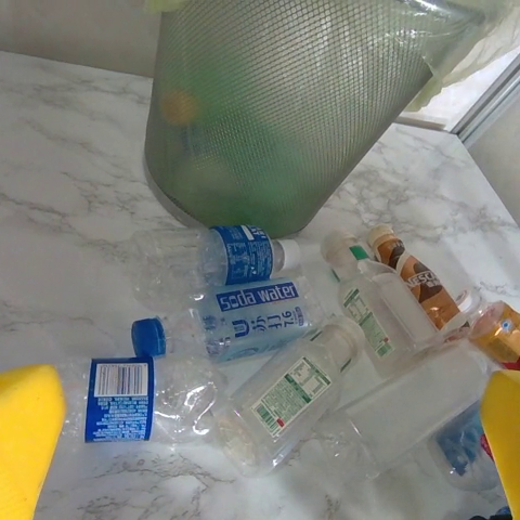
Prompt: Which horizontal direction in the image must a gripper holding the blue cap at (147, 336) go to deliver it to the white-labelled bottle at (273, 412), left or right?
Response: Right

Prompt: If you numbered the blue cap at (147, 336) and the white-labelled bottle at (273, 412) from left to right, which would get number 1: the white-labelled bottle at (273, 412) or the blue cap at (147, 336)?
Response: The blue cap

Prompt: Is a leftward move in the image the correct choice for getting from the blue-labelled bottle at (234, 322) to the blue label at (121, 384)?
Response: Yes

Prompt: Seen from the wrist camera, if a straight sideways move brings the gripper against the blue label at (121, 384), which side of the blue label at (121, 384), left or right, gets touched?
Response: Right

